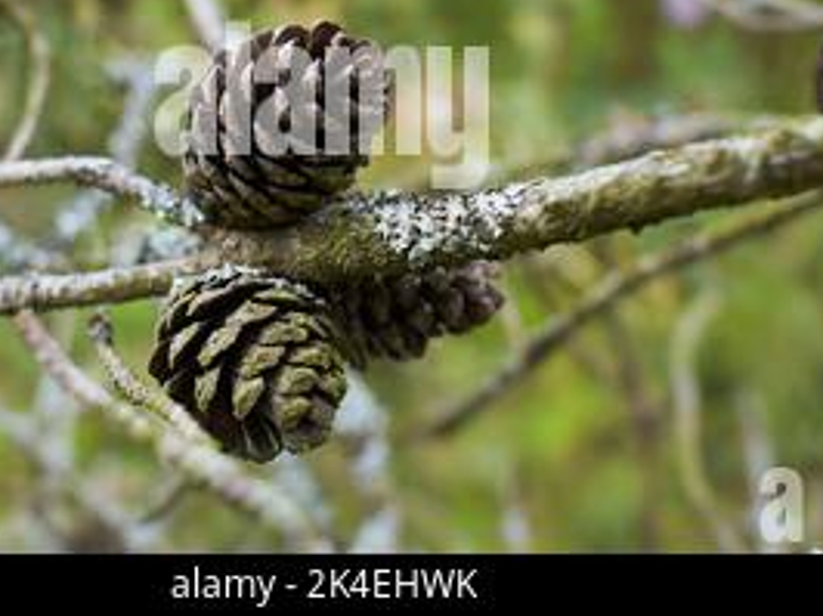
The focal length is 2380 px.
Do you think the thin twig at <10, 295> or the bare twig at <611, 304> is closer to the camera?
thin twig
What is the distance between the camera and the pine cone at <283, 125>? [meters]
0.414
How broad is the pine cone at <283, 125>? [meters]
0.033
